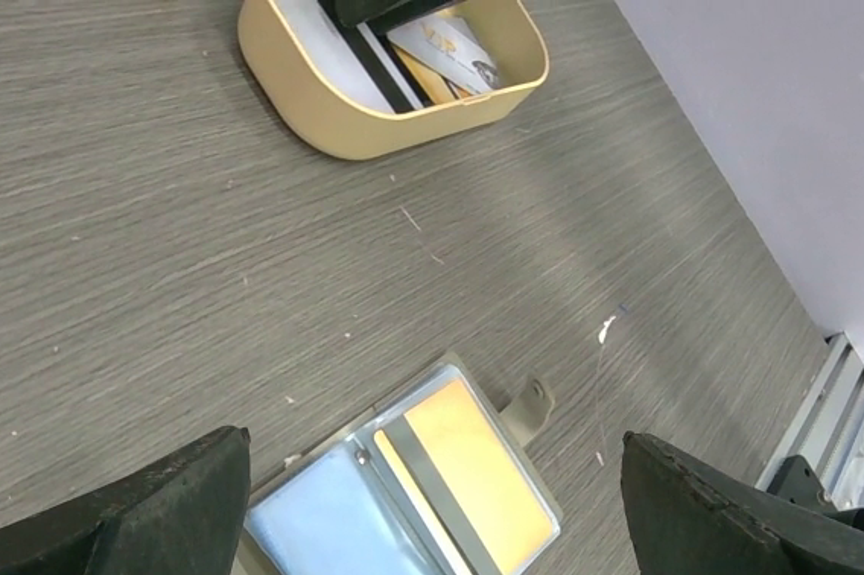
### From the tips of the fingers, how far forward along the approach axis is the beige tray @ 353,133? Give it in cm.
20.3

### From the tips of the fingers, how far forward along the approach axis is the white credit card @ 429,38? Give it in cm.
31.8

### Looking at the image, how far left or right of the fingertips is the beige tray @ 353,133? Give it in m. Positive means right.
-0.041

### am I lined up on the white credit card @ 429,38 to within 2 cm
No

